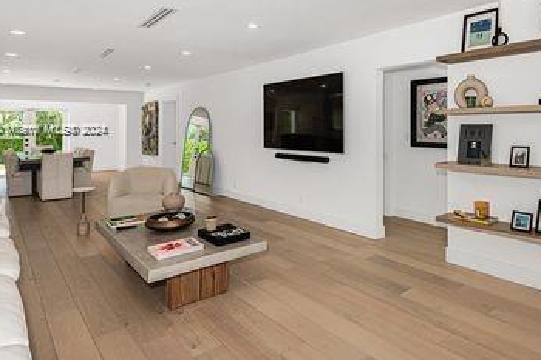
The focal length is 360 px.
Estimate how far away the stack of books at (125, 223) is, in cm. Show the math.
Endpoints: (106, 224), (145, 218)
Actual size ≈ 38.3 cm
Apparent size = √((145 − 106)² + (224 − 218)²) = 39 px
Depth = focal length × actual size ÷ apparent size = 360 × 38.3 ÷ 39 = 353.5 cm
